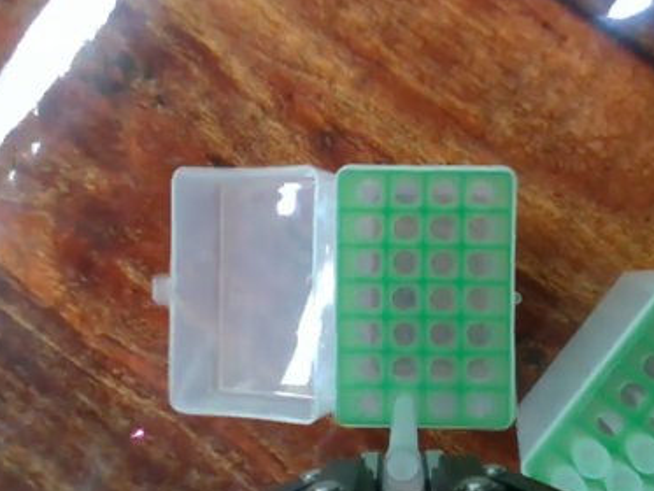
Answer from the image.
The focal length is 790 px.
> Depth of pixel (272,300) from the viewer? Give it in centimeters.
47.3 cm
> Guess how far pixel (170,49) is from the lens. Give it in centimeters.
52.8 cm
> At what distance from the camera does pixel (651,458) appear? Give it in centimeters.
33.9 cm
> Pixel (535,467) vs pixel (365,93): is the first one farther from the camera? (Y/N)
N
